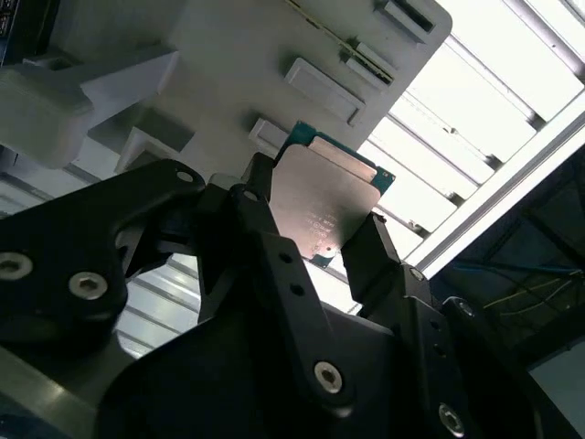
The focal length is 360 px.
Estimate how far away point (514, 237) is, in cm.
125.1
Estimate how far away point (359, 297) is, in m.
0.130
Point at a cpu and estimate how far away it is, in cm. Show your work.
Location: (324, 197)
Edge pixels: (272, 171), (361, 224)
Span in pixels = √((361 − 272)² + (224 − 171)²) = 104 px
Physical span ≈ 4.2 cm
Depth = focal length × physical span / span in pixels = 360 × 4.2 / 104 = 14.5 cm
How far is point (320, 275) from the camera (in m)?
0.343
